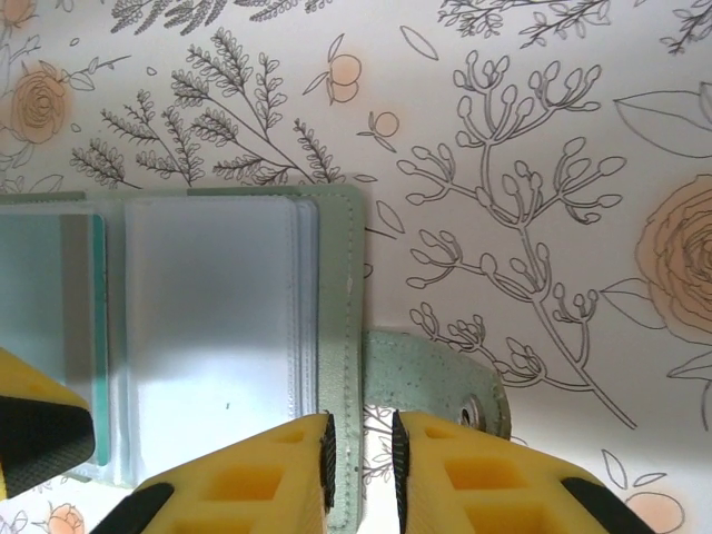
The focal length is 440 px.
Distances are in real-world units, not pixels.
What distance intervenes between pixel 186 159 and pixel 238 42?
1.58 inches

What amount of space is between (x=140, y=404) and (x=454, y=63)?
0.143 meters

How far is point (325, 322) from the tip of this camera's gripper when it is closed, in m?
0.039

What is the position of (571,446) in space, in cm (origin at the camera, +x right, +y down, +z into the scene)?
(5.5, 4.6, 11.1)

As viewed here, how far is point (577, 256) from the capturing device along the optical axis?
108 mm

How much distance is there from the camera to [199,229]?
0.136m

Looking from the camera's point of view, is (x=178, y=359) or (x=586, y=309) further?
(x=178, y=359)

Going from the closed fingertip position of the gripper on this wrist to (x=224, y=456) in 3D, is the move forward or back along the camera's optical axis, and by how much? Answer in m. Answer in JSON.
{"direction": "back", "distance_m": 0.023}

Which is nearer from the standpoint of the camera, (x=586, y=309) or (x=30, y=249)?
(x=586, y=309)

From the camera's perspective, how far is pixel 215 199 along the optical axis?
0.135m

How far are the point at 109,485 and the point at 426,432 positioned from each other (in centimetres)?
14.1

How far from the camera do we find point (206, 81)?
5.41 inches

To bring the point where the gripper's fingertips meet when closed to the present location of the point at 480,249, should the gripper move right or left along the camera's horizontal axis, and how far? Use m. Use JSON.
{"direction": "right", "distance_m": 0.031}

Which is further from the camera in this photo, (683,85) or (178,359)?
(178,359)

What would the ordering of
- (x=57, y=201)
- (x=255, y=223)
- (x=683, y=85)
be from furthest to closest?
(x=57, y=201) → (x=255, y=223) → (x=683, y=85)

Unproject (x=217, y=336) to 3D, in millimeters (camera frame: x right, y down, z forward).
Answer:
(-44, 22, 135)

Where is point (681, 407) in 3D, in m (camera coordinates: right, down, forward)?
(0.077, 0.034, 0.103)

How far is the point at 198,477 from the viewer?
2.51 inches

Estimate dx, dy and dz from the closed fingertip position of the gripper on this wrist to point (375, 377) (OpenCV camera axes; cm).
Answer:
(0.3, -0.4, 3.0)

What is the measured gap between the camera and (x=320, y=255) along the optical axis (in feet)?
0.412

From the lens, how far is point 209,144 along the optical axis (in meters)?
0.138

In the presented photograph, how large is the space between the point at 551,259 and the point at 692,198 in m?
0.034

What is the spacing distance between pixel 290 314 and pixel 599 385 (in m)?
0.084

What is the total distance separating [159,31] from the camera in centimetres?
14.2

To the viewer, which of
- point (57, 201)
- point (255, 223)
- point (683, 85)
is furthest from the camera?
point (57, 201)

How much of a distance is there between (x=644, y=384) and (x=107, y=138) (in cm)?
18.0

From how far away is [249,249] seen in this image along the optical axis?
131 millimetres
